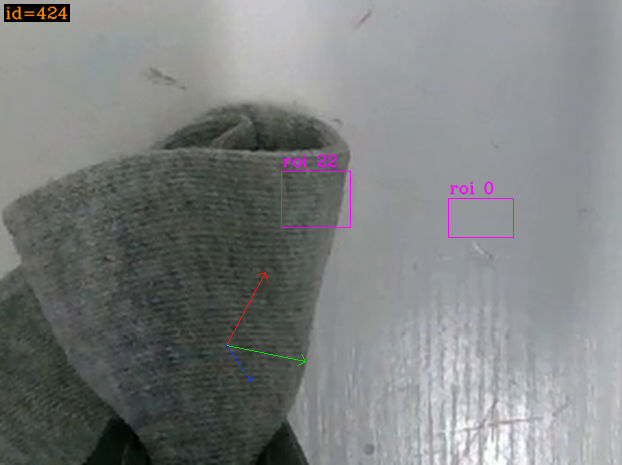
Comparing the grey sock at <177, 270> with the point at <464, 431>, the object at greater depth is the point at <464, 431>.
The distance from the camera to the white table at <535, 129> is seven inches.
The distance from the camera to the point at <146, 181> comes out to five inches.
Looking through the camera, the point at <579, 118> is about seven inches away.
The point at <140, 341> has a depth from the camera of four inches.
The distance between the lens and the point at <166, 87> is seven inches.
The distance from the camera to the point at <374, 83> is seven inches.
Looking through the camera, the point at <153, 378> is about four inches away.
